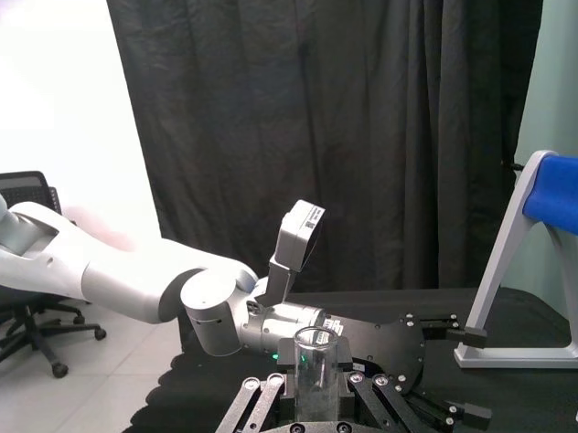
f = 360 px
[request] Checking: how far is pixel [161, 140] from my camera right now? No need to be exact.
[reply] 1.3 metres
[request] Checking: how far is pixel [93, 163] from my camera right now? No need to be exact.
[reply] 2.4 metres
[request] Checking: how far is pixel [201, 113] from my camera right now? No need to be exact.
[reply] 1.3 metres
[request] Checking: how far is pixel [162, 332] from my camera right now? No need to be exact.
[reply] 2.1 metres
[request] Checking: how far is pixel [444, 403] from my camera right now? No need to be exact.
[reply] 0.3 metres
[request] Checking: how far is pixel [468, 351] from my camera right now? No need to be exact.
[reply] 0.5 metres
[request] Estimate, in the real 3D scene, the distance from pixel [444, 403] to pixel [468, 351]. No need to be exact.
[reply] 0.2 metres
